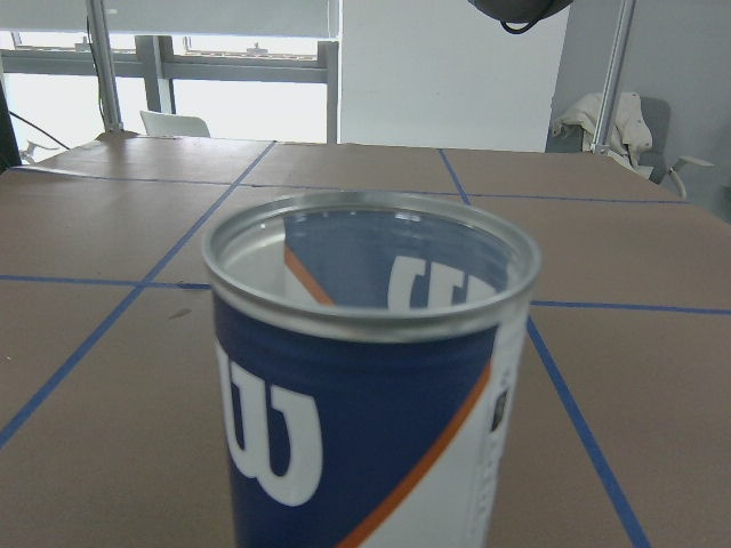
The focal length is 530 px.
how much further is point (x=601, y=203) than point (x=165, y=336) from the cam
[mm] 448
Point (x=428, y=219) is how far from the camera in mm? 144
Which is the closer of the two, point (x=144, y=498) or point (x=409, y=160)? point (x=144, y=498)
